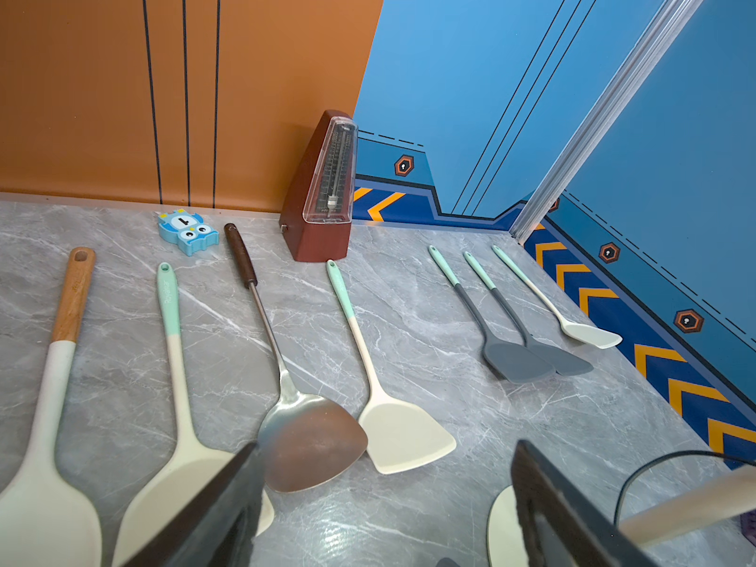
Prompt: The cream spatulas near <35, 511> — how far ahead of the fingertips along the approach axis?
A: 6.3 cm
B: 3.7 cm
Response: A: 6.3 cm

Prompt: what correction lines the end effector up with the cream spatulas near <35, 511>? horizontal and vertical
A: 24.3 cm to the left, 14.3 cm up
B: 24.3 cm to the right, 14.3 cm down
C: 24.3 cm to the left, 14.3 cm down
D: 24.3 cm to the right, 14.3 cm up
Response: C: 24.3 cm to the left, 14.3 cm down

